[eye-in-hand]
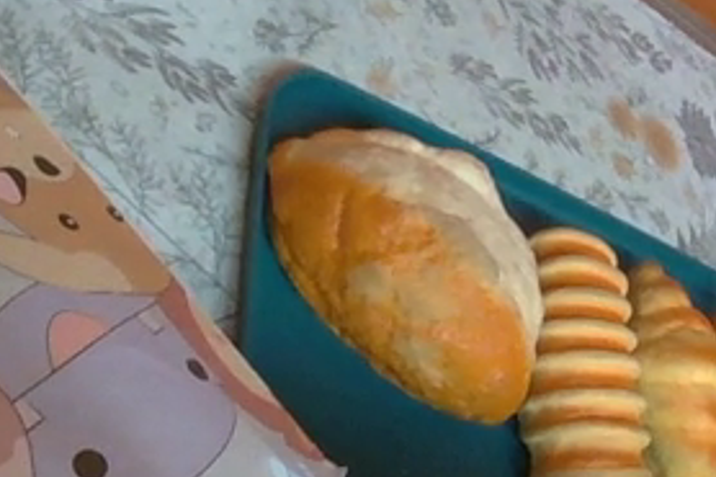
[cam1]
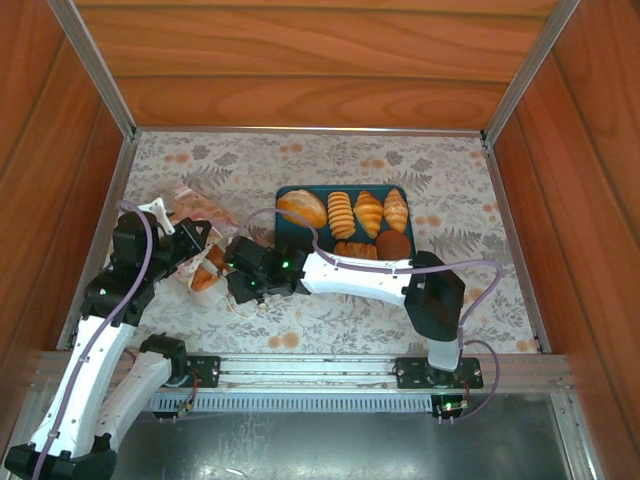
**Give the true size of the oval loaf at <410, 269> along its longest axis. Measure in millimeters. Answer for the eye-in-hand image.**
139mm.

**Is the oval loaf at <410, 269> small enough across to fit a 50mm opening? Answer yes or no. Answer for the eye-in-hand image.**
No.

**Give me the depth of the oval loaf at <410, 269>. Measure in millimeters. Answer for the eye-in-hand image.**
394mm.

